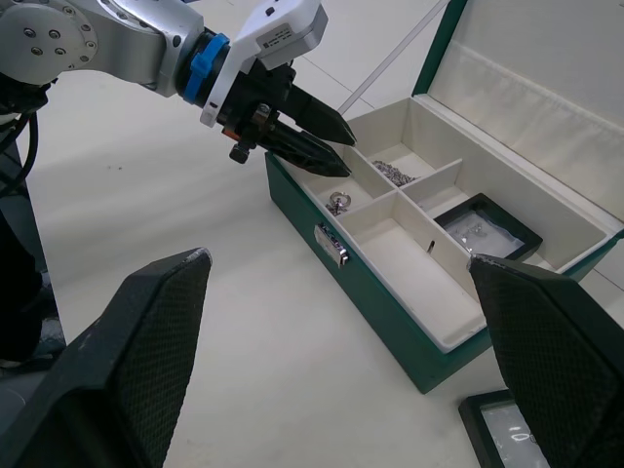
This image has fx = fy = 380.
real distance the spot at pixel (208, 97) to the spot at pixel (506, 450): 29.2 cm
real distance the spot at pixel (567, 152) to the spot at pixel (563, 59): 6.9 cm
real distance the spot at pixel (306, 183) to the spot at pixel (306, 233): 7.0 cm
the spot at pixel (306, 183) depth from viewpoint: 37.7 cm
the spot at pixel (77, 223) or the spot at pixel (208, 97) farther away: the spot at pixel (77, 223)
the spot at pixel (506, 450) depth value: 22.4 cm
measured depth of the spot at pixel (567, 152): 29.3 cm
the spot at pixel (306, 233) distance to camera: 32.6 cm
